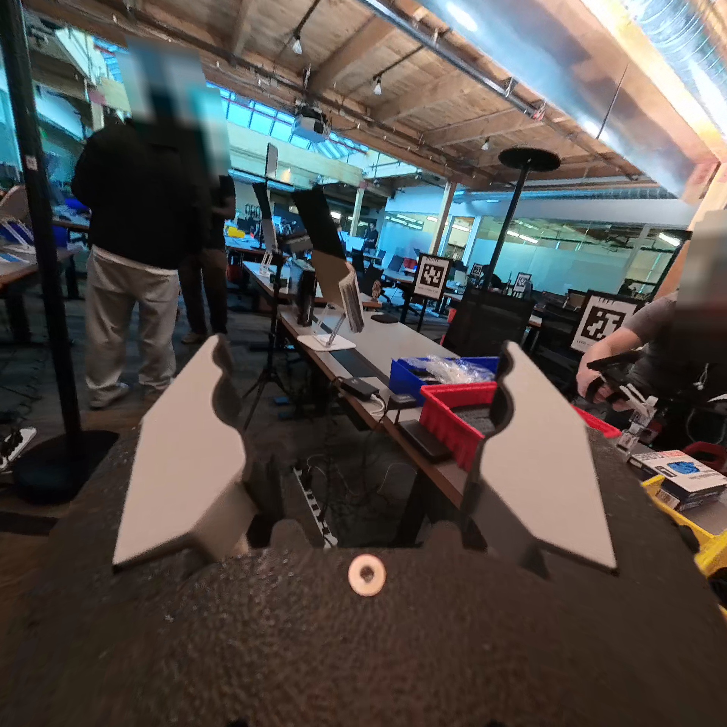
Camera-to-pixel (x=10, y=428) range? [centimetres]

132

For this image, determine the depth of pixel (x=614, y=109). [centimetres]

283

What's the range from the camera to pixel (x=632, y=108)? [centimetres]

293

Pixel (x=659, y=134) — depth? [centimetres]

324

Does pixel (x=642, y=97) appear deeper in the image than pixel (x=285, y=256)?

Yep

